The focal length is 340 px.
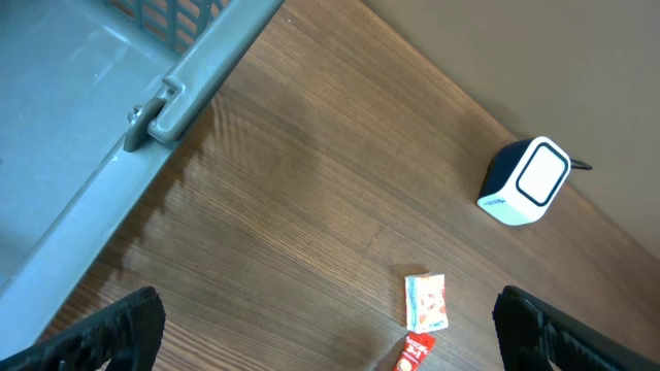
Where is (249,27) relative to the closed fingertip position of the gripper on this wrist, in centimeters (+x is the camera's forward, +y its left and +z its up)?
(11.9, 5.2, 13.6)

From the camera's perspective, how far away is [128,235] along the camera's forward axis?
34.8cm

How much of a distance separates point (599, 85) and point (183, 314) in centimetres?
59.7

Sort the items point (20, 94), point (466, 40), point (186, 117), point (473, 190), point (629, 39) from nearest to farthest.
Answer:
point (186, 117) < point (20, 94) < point (629, 39) < point (466, 40) < point (473, 190)

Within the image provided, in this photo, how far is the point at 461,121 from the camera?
1.796 feet

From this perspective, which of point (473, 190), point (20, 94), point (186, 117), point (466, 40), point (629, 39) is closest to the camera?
point (186, 117)

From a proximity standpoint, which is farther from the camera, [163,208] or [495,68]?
[495,68]

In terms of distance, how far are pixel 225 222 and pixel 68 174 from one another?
0.16 meters

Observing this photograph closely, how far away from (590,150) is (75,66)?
72.8 centimetres

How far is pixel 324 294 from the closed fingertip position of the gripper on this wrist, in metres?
0.34

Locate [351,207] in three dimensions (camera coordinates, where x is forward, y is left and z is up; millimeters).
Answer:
(450, -26, -28)

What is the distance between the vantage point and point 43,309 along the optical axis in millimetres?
188

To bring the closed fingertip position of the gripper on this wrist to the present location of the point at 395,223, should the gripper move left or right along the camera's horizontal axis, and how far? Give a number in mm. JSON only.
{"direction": "right", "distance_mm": 90}

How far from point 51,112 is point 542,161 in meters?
0.62

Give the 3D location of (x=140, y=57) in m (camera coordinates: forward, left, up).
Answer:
(0.377, 0.217, 0.147)

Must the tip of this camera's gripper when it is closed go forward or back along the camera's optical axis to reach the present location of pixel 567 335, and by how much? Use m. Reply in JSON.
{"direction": "back", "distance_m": 0.029}

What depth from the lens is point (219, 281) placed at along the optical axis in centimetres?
37.5

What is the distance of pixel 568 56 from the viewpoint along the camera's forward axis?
43.4 centimetres

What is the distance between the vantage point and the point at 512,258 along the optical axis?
21.52 inches

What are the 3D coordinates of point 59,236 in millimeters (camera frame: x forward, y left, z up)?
(195, 161, -29)

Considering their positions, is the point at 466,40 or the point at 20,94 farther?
the point at 466,40

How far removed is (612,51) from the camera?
15.94 inches

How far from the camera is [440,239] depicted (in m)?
0.50

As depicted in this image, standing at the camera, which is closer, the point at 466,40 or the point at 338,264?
the point at 338,264

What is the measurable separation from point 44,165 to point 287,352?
324 mm

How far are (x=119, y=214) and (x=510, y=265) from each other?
0.55m

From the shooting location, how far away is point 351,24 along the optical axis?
0.49 metres
